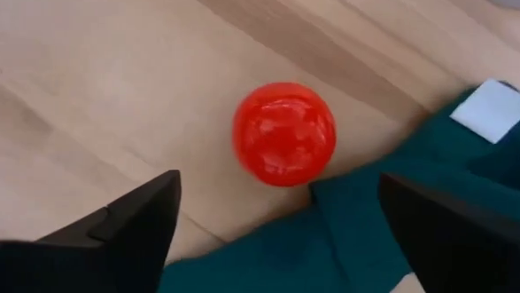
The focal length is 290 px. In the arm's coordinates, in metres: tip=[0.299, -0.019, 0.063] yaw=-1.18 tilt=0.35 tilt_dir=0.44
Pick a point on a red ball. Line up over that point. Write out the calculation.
Red ball: at (283, 120)
Spot straight below the gripper: (273, 172)
Error right in the picture ≈ 0.005 m
Error up in the picture ≈ 0.026 m
Picture right, in the arm's axes = (cos(yaw), sin(yaw)) = (cos(-1.18), sin(-1.18)) = (0.381, -0.925)
Picture up, in the arm's axes = (-sin(yaw), cos(yaw)) = (0.925, 0.381)
Move = error right * picture right + error up * picture up = 0.005 * (0.381, -0.925) + 0.026 * (0.925, 0.381) = (0.026, 0.005) m
New position = tip + move = (0.299, -0.019) + (0.026, 0.005) = (0.325, -0.014) m
Length of the move = sqrt(0.026^2 + 0.005^2) = 0.026 m
Lined up to begin with (within 0.02 m)? 0.026 >= 0.02, so no
